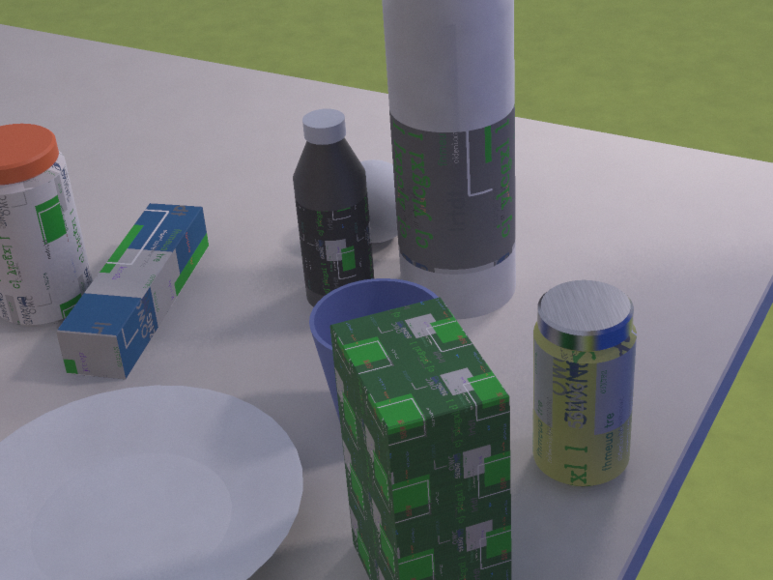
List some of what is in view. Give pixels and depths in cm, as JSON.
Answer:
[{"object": "jar", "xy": [584, 382], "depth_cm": 75.3}]

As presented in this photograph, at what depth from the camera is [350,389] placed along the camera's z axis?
2.213 ft

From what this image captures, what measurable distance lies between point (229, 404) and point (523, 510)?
208 mm

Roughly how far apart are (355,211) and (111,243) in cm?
25.4

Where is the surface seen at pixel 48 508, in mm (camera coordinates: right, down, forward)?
(-212, 137, 814)

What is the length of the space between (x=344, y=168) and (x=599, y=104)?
7.598 ft

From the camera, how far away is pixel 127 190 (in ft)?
3.787

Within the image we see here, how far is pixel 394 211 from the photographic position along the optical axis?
1019 millimetres

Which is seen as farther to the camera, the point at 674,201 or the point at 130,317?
the point at 674,201

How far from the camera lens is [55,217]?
37.17 inches

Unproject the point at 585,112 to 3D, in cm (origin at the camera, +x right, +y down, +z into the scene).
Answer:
(47.7, -42.6, 311.2)

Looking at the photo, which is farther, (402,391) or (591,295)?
(591,295)

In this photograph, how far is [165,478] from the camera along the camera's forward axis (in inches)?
32.72

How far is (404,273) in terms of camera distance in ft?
3.185

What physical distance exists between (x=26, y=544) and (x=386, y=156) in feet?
1.725

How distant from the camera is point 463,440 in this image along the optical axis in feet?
2.076

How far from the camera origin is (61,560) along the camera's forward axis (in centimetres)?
77.6

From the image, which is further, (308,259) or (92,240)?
(92,240)
